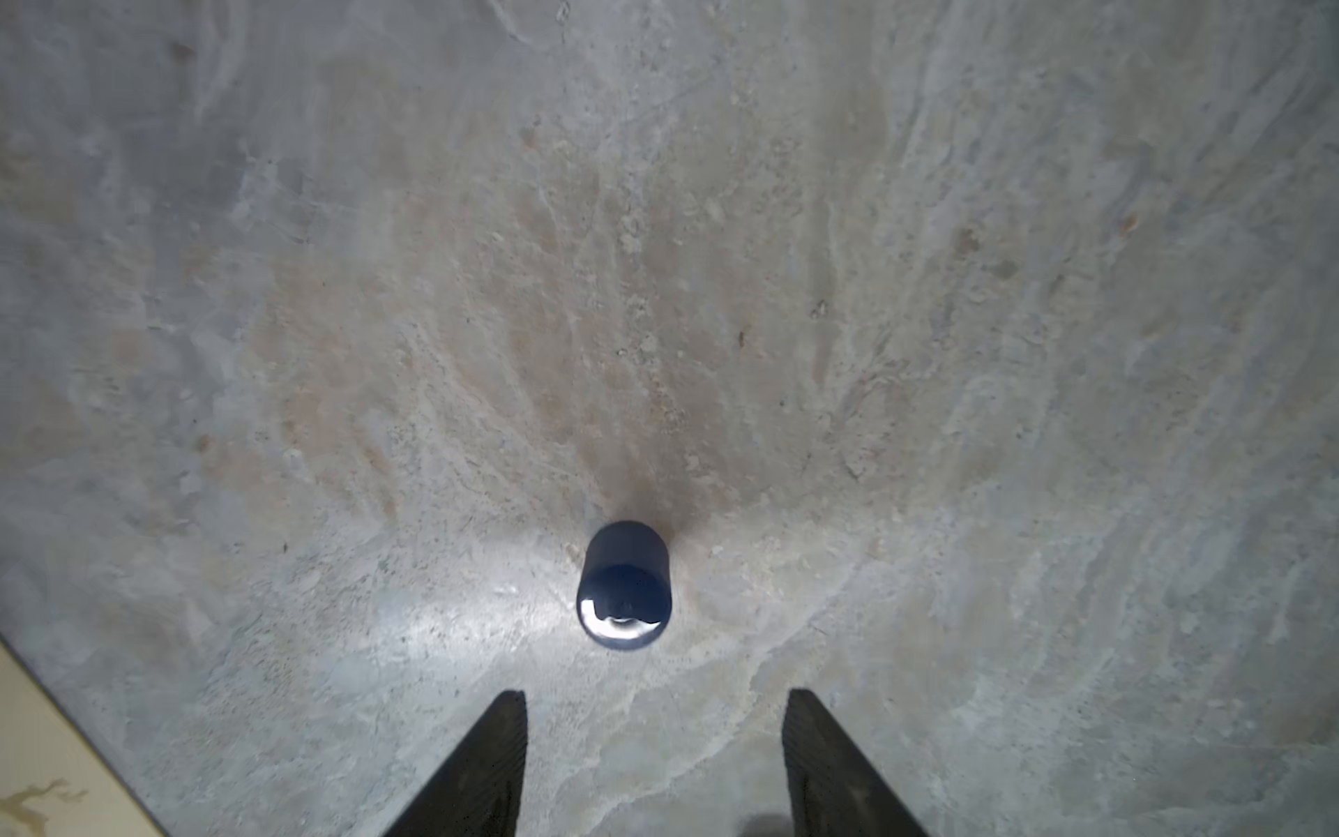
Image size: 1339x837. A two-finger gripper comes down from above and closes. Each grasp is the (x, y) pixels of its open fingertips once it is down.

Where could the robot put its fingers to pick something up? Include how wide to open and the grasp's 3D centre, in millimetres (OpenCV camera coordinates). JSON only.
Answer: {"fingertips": [[546, 567], [704, 577]], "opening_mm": 47, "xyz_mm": [-6, 34, 139]}

